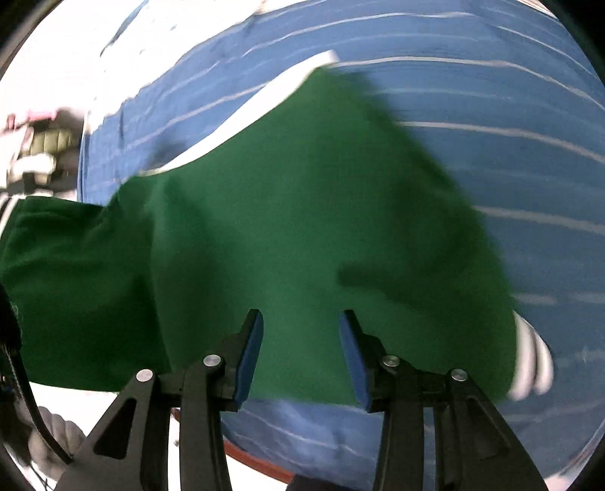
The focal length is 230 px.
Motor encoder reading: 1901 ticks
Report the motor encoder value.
1901 ticks
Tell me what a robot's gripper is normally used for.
It is used for grasping and holding objects.
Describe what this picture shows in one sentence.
A two-fingered gripper is held over a green garment with white trim, which is spread out on a blue striped fabric.
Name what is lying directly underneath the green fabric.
A blue striped cloth
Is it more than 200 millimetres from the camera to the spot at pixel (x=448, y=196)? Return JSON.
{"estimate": false}
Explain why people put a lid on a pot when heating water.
A lid keeps the heat in, so the water boils faster.
